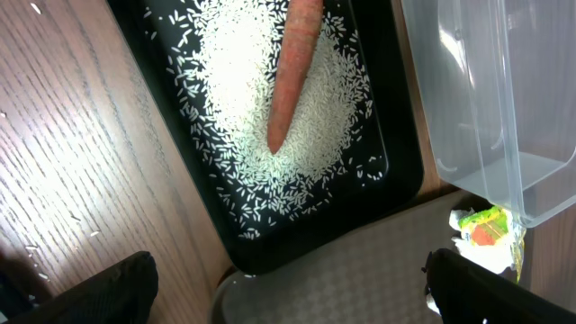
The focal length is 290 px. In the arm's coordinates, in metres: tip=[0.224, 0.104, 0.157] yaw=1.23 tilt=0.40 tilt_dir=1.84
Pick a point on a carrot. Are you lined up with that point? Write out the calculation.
Carrot: pixel (302, 25)
Going straight down, the gripper lands at: (225, 158)
Offset right in the picture ≈ 0.056 m
Offset up in the picture ≈ 0.104 m
Picture right, in the arm's axes = (cos(yaw), sin(yaw)) = (cos(1.23), sin(1.23)) = (0.334, 0.942)
Picture up, in the arm's axes = (-sin(yaw), cos(yaw)) = (-0.942, 0.334)
Move = offset right · picture right + offset up · picture up = 0.056 · (0.334, 0.942) + 0.104 · (-0.942, 0.334) = (-0.079, 0.087) m
New position = tip + move = (0.224, 0.104) + (-0.079, 0.087) = (0.145, 0.191) m
Length of the move = √((-0.079)² + 0.087²) = 0.118 m
Lined up (within 0.02 m)? 0.118 ≥ 0.02, so no
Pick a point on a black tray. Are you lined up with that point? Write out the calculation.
Black tray: pixel (363, 203)
Going straight down, the gripper lands at: (225, 158)
Offset right in the picture ≈ 0.132 m
Offset up in the picture ≈ -0.052 m
Picture right, in the arm's axes = (cos(yaw), sin(yaw)) = (cos(1.23), sin(1.23)) = (0.334, 0.942)
Picture up, in the arm's axes = (-sin(yaw), cos(yaw)) = (-0.942, 0.334)
Move = offset right · picture right + offset up · picture up = 0.132 · (0.334, 0.942) + (-0.052) · (-0.942, 0.334) = (0.093, 0.107) m
New position = tip + move = (0.224, 0.104) + (0.093, 0.107) = (0.317, 0.211) m
Length of the move = √(0.093² + 0.107²) = 0.142 m
Lined up (within 0.02 m)? 0.142 ≥ 0.02, so no
